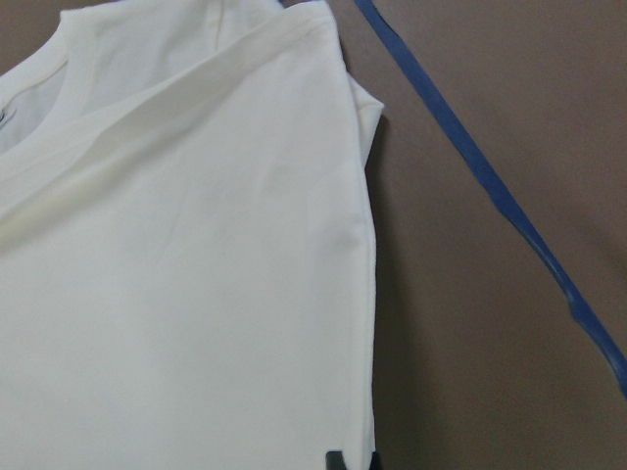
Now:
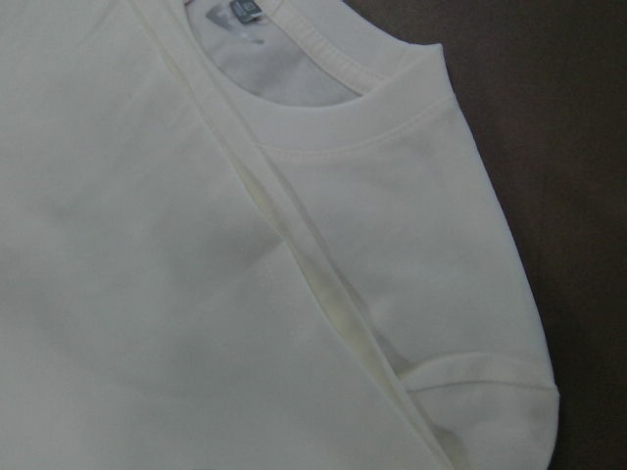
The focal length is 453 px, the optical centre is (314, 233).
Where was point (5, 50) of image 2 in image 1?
out of view
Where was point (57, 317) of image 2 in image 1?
out of view
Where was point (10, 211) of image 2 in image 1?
out of view
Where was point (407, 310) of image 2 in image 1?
out of view
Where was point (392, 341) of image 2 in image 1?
out of view
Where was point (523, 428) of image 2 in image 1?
out of view
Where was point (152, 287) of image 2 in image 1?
out of view
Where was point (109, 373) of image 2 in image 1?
out of view
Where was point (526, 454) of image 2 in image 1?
out of view
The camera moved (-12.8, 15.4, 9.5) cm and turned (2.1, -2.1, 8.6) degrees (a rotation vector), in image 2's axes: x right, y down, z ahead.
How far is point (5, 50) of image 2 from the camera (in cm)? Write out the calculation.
Match in image 1: out of view, so can't triangulate
Depth by eye ≈ 27.7 cm
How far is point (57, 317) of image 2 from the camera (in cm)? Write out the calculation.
Match in image 1: out of view, so can't triangulate
Depth by eye ≈ 23.7 cm
